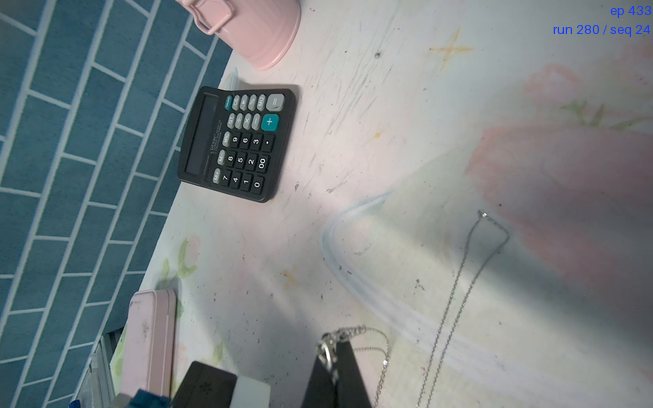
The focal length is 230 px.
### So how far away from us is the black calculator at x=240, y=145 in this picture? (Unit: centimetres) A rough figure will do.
26 cm

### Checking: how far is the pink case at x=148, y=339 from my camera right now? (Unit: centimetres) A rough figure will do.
29 cm

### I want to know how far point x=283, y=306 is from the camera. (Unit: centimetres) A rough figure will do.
22 cm

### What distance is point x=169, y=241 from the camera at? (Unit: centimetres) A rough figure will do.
37 cm

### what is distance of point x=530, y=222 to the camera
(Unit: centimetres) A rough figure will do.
13 cm

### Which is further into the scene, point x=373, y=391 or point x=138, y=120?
point x=138, y=120

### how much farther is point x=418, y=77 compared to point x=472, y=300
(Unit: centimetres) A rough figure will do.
4 cm

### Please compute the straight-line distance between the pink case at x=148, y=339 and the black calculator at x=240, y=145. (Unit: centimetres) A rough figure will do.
26 cm

